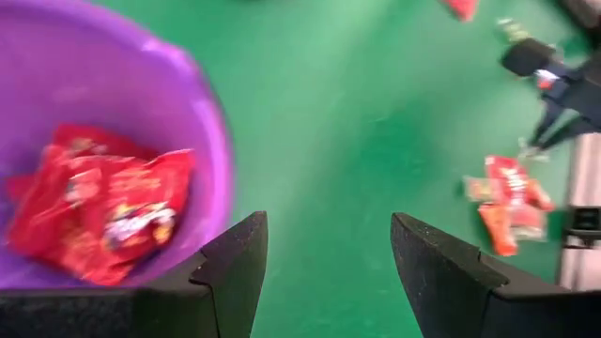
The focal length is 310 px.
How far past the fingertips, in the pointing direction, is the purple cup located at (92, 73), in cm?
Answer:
8.4 cm
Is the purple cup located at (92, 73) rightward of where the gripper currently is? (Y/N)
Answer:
N
